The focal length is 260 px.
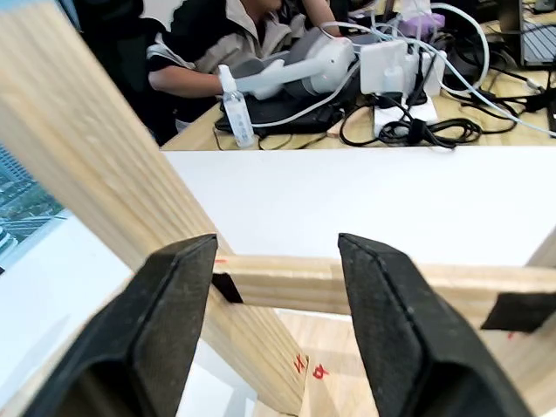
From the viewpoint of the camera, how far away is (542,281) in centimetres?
8.1

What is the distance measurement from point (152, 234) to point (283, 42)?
1.19 meters

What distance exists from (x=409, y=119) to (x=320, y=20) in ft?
2.83

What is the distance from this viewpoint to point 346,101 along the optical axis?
54.9cm

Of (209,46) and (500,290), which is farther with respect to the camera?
(209,46)

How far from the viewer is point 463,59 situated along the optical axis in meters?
0.58

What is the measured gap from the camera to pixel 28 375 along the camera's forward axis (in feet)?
0.83

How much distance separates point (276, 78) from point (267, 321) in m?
0.53

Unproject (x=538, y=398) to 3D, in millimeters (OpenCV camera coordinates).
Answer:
(104, 76, 99)

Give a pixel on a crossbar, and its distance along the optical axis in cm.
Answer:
(286, 284), 10.6 cm

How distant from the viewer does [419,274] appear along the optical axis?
6.3cm

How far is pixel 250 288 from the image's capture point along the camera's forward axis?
0.11 m

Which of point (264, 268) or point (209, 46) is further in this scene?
point (209, 46)

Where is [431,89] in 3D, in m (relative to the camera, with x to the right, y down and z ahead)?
(0.260, -0.201, 0.464)

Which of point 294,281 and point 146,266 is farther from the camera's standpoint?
point 294,281

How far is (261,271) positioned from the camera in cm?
10.6

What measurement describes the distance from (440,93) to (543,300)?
557mm

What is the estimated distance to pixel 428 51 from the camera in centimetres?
44.1
